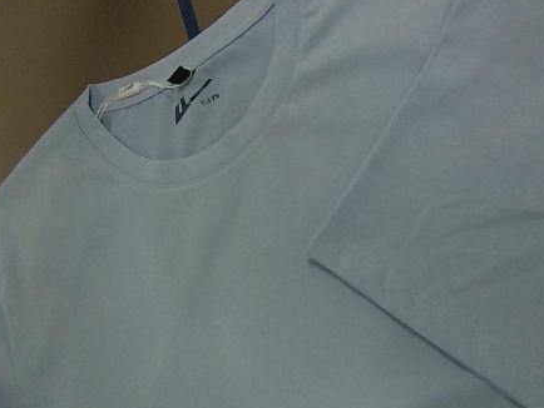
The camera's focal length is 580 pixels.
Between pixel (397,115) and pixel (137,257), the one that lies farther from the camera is pixel (137,257).
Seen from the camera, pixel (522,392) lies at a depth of 274 mm.
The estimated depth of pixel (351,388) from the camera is 316 mm.
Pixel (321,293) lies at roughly 335 mm from the camera.
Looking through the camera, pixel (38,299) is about 441 mm away.
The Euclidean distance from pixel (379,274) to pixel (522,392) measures 94 mm.
